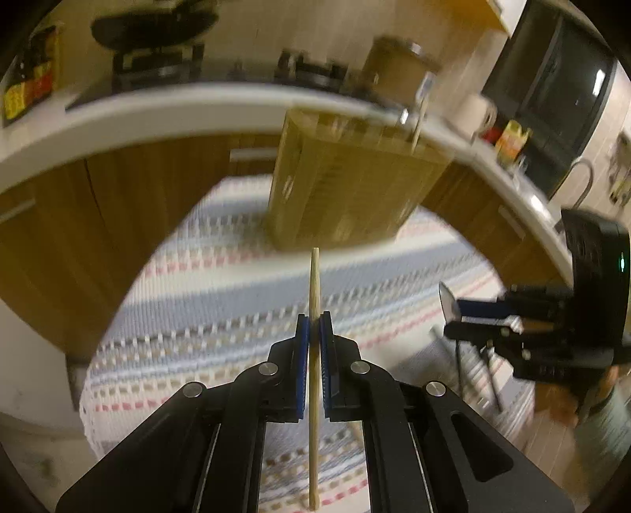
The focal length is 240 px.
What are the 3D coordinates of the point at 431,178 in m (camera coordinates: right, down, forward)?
(0.133, -0.095, 0.244)

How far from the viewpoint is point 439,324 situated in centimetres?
26.5

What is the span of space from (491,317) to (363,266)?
0.159m

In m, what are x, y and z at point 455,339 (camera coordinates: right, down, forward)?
(0.108, 0.060, 0.158)

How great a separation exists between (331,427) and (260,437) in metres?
0.149

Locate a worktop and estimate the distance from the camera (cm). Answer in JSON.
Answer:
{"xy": [157, 114], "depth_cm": 20.8}

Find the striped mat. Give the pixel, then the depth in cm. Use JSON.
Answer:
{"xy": [220, 300], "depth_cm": 20.9}

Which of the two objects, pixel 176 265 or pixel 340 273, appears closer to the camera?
pixel 176 265

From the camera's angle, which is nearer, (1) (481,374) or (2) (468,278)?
(1) (481,374)

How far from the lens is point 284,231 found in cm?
23.8

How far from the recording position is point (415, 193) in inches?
10.11

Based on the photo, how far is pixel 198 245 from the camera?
23.5 centimetres

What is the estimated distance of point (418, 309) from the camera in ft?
0.884

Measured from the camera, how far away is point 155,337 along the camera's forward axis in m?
0.169

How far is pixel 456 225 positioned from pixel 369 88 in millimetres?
608

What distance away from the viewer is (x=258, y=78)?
1.131 feet

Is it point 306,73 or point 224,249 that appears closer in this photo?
point 224,249

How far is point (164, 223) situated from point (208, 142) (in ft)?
0.549

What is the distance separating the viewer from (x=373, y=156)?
0.184 metres
